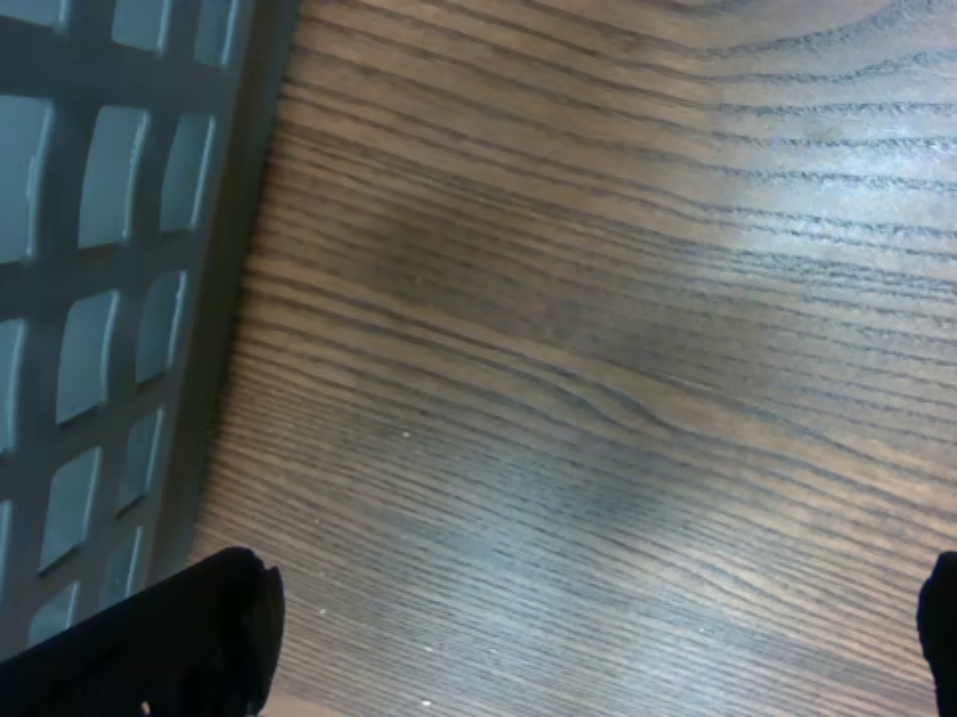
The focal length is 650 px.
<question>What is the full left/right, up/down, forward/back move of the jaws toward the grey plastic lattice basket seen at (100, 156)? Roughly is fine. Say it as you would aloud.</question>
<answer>left by eight centimetres, then up by six centimetres, then forward by four centimetres</answer>
